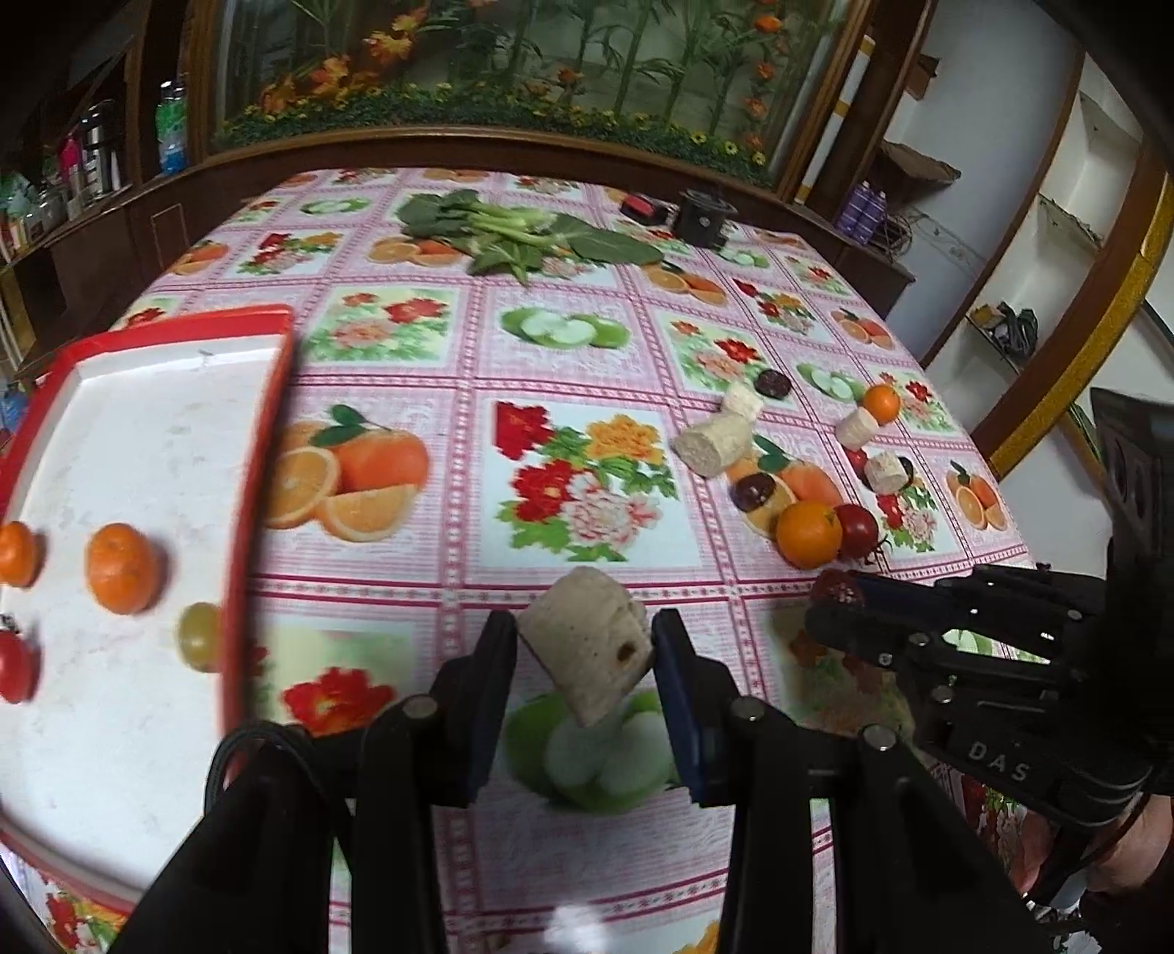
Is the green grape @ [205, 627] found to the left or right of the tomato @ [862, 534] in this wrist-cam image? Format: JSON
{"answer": "left"}
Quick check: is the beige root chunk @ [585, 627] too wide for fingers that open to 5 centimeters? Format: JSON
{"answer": false}
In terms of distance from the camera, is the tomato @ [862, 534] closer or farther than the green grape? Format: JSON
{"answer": "farther"}
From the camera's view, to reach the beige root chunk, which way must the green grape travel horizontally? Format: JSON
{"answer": "right"}
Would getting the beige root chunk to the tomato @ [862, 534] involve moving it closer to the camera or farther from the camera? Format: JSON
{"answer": "farther"}
